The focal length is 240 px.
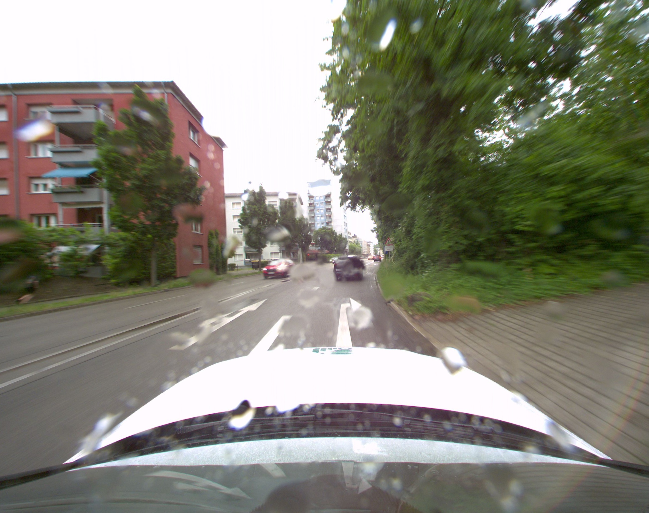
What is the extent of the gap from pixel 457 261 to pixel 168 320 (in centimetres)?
805

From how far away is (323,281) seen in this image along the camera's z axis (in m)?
14.9

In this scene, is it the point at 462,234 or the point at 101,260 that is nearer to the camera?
the point at 462,234

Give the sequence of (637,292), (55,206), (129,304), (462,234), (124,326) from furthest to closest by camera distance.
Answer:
(55,206) → (129,304) → (462,234) → (124,326) → (637,292)

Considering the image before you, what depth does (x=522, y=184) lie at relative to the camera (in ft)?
19.0

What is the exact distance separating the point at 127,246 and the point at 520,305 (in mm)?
19253

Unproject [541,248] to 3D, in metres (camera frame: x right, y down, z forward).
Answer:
(5.65, -0.17, 6.45)

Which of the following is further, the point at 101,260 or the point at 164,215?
the point at 101,260

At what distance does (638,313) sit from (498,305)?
189 cm

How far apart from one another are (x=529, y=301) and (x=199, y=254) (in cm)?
2431

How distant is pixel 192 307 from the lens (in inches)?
312

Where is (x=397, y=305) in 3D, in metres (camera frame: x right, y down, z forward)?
(1.95, 1.42, 6.89)

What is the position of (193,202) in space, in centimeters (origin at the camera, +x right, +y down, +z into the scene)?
(-896, -346, 1608)

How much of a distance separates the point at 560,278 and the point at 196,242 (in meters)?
23.9

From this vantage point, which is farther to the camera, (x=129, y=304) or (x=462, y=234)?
(x=129, y=304)

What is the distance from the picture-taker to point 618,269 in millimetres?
5322

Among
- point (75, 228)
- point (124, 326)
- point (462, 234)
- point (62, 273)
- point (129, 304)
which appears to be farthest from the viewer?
point (75, 228)

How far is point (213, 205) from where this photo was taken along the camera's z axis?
85.1 ft

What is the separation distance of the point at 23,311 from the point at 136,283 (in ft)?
25.8

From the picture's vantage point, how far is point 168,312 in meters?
7.27

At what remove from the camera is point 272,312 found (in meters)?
6.73

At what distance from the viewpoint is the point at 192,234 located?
2131 cm

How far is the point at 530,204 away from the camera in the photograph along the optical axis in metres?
5.51
